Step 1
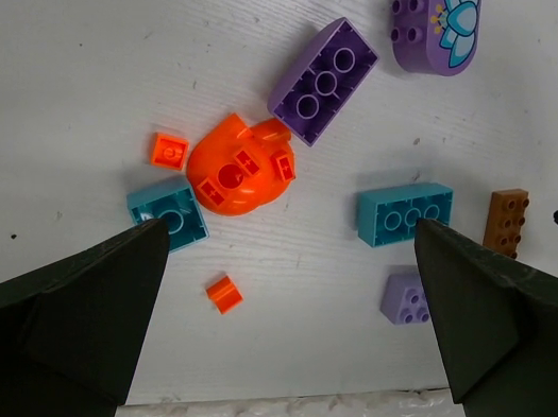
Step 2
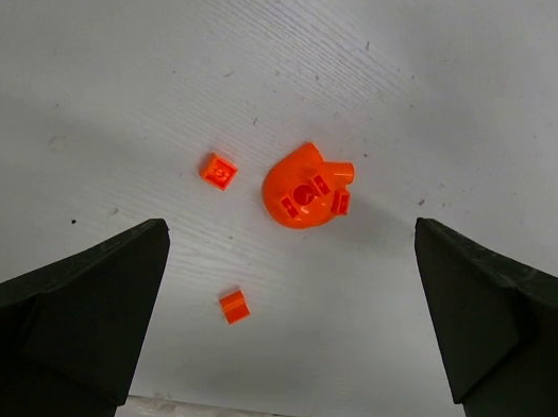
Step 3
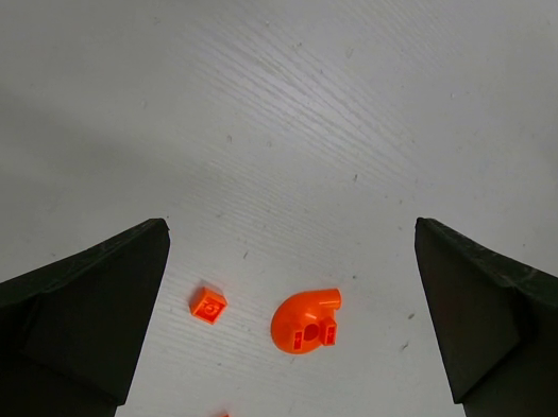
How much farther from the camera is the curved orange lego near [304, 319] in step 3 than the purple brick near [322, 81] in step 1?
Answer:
1.7 inches.
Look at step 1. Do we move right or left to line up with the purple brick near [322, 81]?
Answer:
Right.
